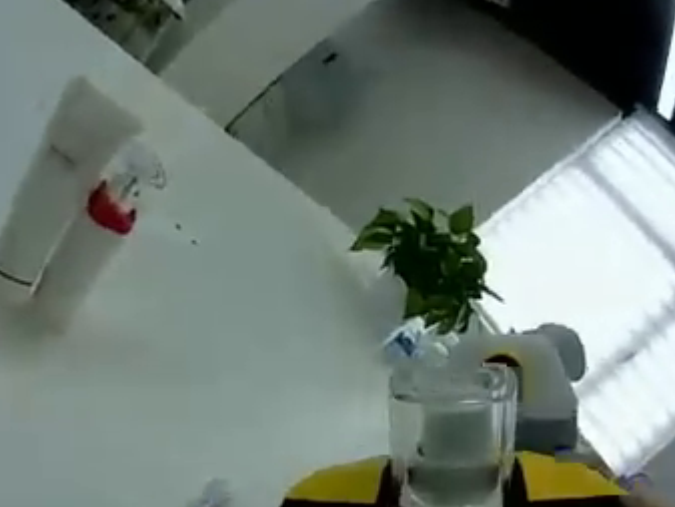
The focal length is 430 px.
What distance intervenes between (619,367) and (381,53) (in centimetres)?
295.2

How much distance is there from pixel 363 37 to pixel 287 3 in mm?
1192

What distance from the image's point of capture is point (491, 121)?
8.776 ft

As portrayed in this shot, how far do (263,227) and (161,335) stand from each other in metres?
0.51

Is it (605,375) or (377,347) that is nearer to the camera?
(377,347)

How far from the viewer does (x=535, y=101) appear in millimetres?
2578

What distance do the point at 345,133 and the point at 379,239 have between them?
2.17 metres

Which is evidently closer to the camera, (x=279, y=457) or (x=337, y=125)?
(x=279, y=457)

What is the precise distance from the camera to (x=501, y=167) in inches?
100.74

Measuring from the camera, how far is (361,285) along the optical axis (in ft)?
4.05

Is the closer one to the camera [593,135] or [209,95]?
[593,135]

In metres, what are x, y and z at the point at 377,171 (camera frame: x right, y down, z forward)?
(0.270, -0.574, 2.932)

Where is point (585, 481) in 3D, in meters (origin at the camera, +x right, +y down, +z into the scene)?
(0.054, 0.053, 0.074)

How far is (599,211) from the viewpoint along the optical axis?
223.3 centimetres

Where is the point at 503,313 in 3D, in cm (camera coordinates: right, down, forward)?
(97.0, 35.8, 234.1)

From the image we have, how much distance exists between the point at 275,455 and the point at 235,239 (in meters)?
0.41

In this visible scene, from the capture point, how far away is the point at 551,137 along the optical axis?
2461 mm

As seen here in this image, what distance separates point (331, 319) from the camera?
84.4cm

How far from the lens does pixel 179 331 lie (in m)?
0.44

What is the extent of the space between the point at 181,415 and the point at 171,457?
5.1cm

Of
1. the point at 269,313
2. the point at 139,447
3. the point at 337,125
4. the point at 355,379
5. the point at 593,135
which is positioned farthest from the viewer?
the point at 337,125

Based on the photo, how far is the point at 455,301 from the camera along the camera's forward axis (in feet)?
3.44

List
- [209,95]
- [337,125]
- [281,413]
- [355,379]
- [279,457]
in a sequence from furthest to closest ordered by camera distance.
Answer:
[337,125], [209,95], [355,379], [281,413], [279,457]
